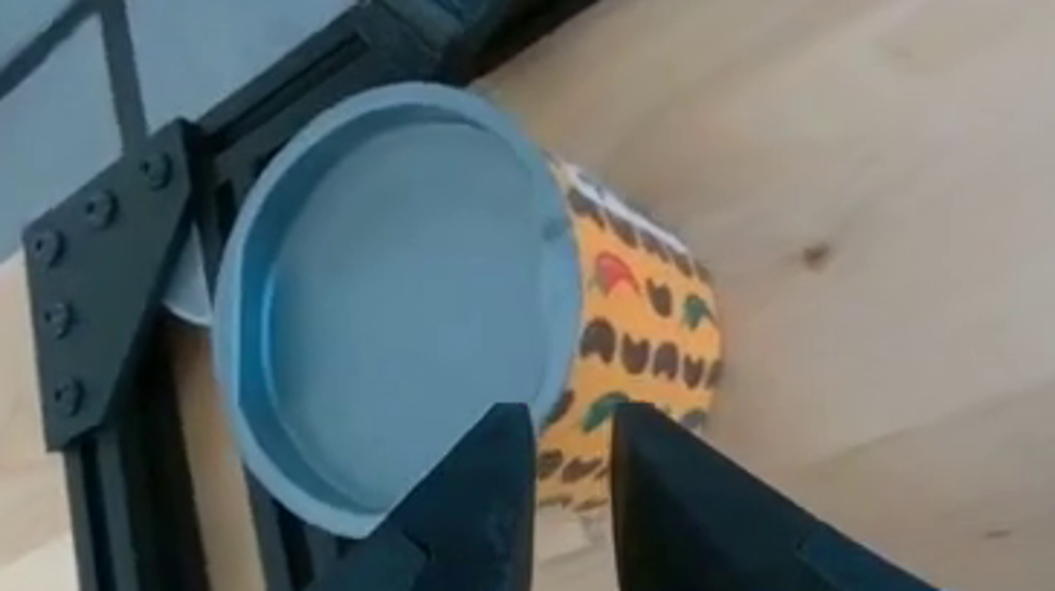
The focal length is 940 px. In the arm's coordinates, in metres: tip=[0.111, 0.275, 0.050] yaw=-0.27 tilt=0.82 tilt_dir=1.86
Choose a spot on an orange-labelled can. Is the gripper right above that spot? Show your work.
Orange-labelled can: pixel (398, 305)
Going straight down, the gripper lands at: (715, 491)
Gap right in the picture: about -0.031 m
Gap up in the picture: about 0.025 m
Picture right, in the arm's axes = (cos(yaw), sin(yaw)) = (cos(-0.27), sin(-0.27)) = (0.964, -0.267)
Picture up, in the arm's axes = (-sin(yaw), cos(yaw)) = (0.267, 0.964)
Move = gap right * picture right + gap up * picture up = -0.031 * (0.964, -0.267) + 0.025 * (0.267, 0.964) = (-0.023, 0.032) m
Goal = tip + move = (0.111, 0.275) + (-0.023, 0.032) = (0.088, 0.307) m
Length of the move = sqrt((-0.023)^2 + 0.032^2) = 0.039 m
Lined up (within 0.02 m)? 0.039 >= 0.02, so no
